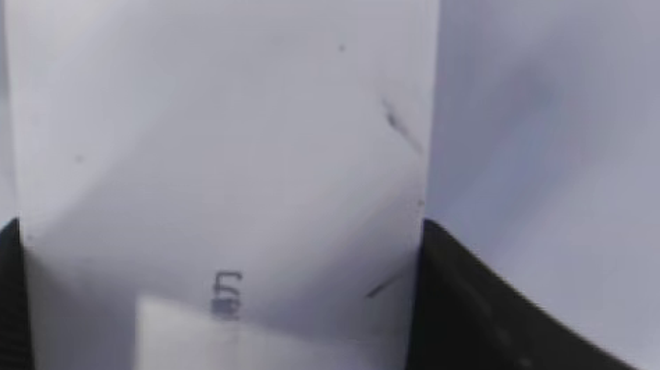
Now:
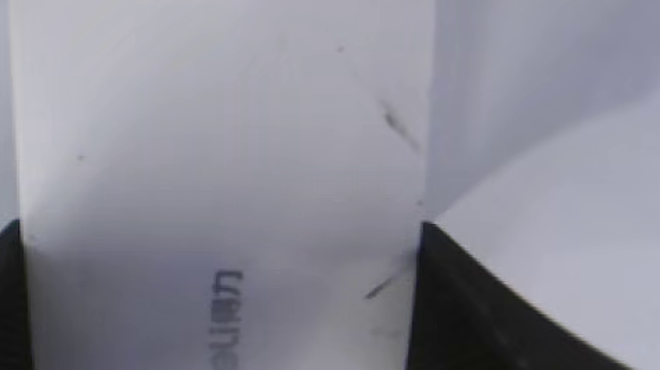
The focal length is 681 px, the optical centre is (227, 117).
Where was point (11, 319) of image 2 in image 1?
on the gripper
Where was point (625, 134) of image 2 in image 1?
out of view
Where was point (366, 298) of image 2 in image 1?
moved
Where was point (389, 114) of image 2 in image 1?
moved
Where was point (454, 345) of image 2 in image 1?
on the gripper
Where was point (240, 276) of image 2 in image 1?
moved
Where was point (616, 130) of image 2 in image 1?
out of view
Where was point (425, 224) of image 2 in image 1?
on the gripper
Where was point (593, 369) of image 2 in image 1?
on the gripper
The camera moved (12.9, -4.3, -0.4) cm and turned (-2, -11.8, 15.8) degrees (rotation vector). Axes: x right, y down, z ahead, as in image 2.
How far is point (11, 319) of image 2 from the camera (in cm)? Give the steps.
Same point in image 1: it moves with the camera, so can't triangulate
Estimated depth ≈ 9.8 cm
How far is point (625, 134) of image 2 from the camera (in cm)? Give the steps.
Same point in image 1: out of view, so can't triangulate
Estimated depth ≈ 13.5 cm
